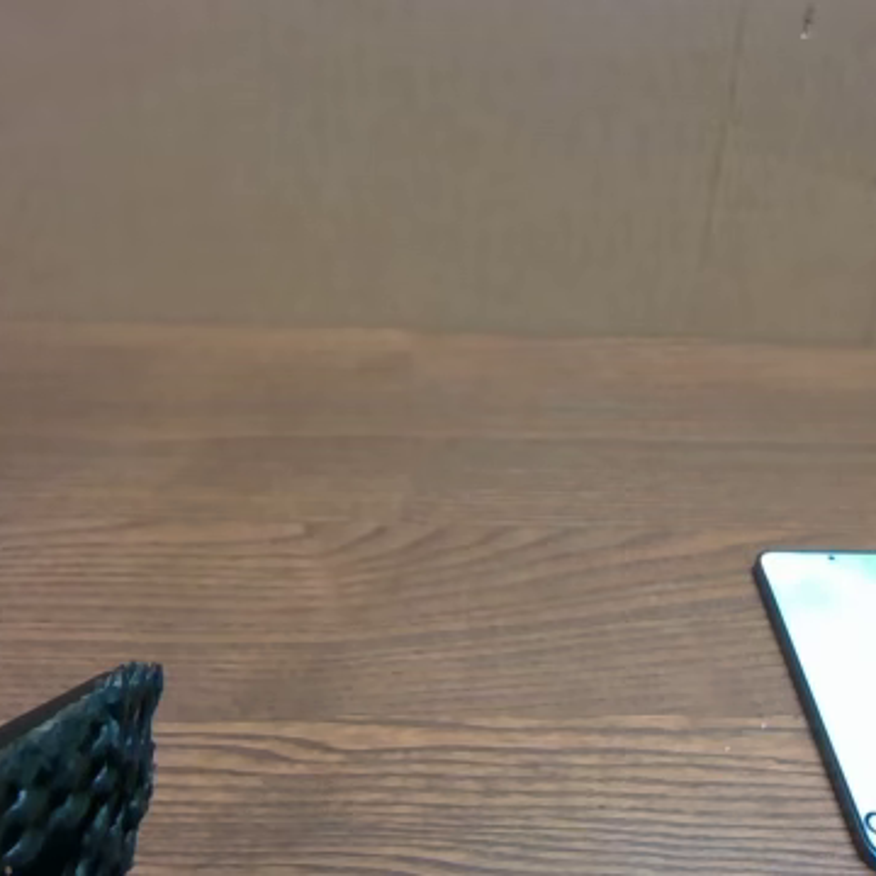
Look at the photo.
How far forward, along the gripper's axis, is the phone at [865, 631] from the tips of the jaws?
~19.7 cm
Identify whether the phone is left or right of the gripper in the image.
right
